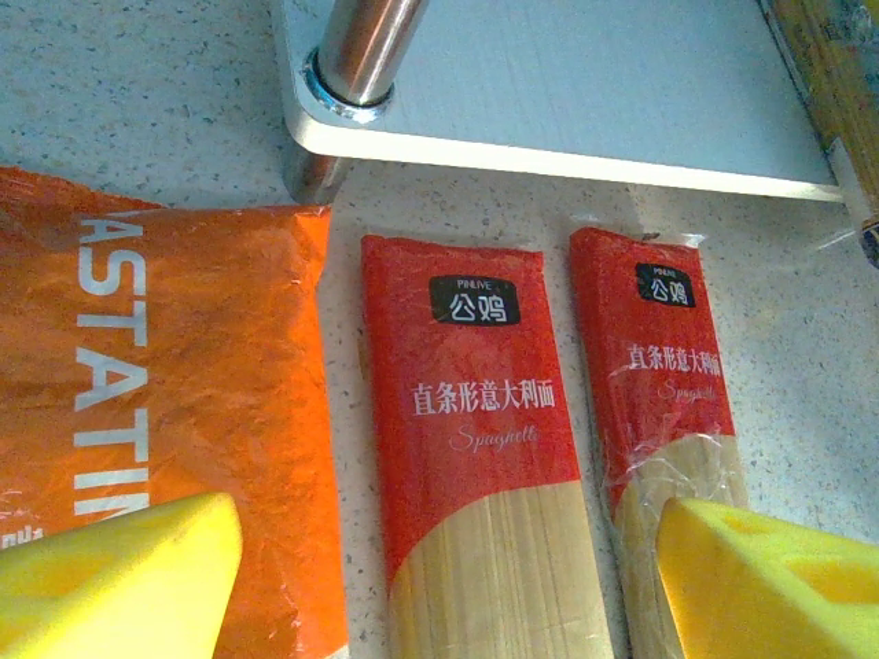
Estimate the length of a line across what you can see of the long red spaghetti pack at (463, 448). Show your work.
Physical span: about 7.9 cm
Endpoints: (379, 455), (572, 440)
Span in the image = sqrt((572 - 379)^2 + (455 - 440)^2) = 194 px
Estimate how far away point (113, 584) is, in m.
0.062
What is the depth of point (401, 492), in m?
0.190
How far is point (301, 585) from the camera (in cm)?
14.4
